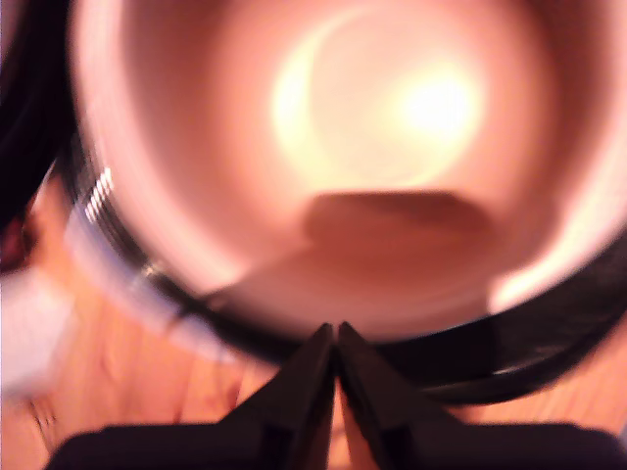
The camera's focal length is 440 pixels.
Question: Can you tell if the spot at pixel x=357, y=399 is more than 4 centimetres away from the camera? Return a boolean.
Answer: True

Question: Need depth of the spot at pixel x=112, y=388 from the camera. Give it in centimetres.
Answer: Around 42.3 centimetres

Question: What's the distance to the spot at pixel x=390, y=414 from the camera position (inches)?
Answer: Around 3.2 inches

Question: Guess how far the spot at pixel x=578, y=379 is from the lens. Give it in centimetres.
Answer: Around 32.3 centimetres

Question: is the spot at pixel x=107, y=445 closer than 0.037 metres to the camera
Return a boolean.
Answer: False

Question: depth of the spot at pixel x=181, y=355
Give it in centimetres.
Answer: Around 39.7 centimetres

